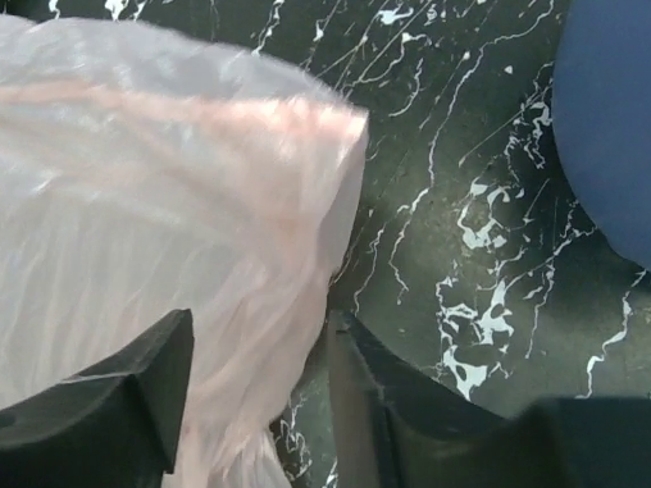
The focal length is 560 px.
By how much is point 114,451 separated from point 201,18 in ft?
1.242

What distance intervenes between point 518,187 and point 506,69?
72 millimetres

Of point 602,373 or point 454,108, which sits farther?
point 454,108

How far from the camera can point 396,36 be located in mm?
362

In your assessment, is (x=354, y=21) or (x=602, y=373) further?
(x=354, y=21)

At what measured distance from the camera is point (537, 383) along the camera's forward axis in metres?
0.331

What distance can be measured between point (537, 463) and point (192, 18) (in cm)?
41.5

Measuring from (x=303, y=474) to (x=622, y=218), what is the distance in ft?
0.794

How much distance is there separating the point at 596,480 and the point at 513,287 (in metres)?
0.320

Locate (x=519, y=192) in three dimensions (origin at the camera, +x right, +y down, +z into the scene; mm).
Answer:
(115, -30, 340)

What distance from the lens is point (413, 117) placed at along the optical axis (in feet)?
1.169

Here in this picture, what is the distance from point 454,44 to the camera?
35.3 centimetres

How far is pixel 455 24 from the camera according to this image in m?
0.354

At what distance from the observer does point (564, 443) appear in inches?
1.32

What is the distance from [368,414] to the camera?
7.7cm

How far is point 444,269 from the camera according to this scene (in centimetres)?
34.7

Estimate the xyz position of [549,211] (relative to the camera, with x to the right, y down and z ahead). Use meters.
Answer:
(0.130, -0.019, 0.336)

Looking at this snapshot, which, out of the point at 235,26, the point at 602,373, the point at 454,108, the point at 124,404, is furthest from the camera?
the point at 235,26

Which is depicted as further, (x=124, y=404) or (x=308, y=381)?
(x=308, y=381)

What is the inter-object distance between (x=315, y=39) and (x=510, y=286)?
203mm

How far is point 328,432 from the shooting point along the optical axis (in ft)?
1.174

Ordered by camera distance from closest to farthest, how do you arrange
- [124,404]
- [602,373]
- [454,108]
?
[124,404]
[602,373]
[454,108]

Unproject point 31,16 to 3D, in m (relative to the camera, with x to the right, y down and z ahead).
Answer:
(-0.235, -0.182, 0.428)
